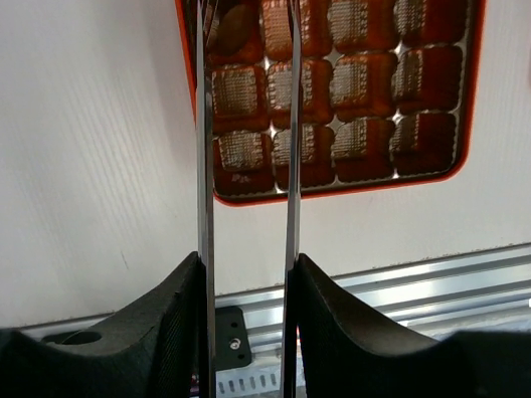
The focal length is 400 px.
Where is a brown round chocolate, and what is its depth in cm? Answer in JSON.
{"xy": [236, 24], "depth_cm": 24.9}
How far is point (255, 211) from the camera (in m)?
0.34
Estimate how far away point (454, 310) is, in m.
0.40
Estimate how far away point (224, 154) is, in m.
0.28
